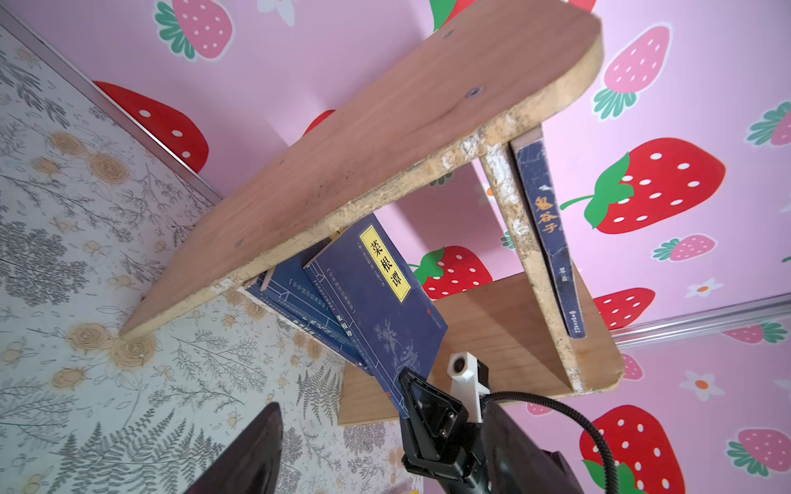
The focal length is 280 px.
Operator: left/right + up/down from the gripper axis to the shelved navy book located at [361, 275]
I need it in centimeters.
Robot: Left by 2.6 cm and down by 6.2 cm.
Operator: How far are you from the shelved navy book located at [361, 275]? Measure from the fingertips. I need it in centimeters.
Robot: Approximately 20.4 cm.
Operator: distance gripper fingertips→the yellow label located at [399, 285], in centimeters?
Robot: Approximately 25.2 cm.
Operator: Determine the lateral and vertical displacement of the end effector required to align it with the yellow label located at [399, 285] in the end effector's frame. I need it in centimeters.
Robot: Right by 1.8 cm and down by 9.9 cm.
